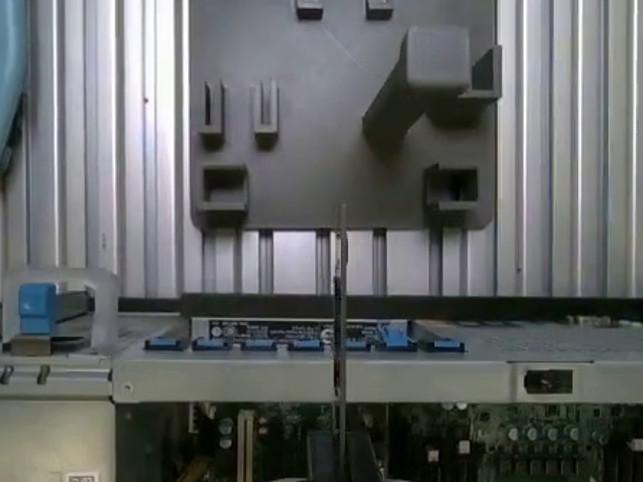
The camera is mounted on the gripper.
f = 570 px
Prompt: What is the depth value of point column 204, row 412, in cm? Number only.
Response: 33.7

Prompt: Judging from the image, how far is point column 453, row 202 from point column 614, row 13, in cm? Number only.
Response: 19.5

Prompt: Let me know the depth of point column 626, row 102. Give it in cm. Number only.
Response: 41.6

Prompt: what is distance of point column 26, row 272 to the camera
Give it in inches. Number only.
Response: 9.5

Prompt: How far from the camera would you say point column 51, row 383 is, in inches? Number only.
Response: 8.3

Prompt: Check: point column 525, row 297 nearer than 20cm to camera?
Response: No.

